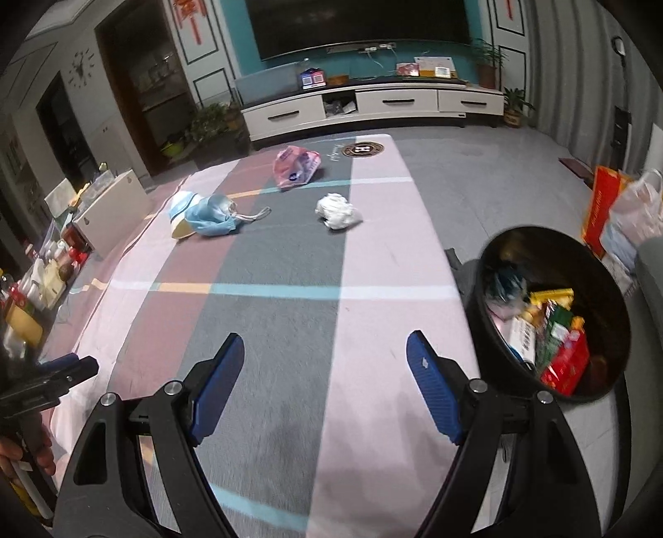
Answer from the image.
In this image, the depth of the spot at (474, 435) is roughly 0.05m.
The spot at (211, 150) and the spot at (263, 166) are 1.51m apart.
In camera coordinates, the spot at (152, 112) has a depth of 2.03m.
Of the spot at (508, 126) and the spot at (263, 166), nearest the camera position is the spot at (263, 166).
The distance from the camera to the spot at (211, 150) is 1.59m.
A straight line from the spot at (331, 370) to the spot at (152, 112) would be 3.39m long.
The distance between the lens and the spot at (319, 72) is 1.38m.
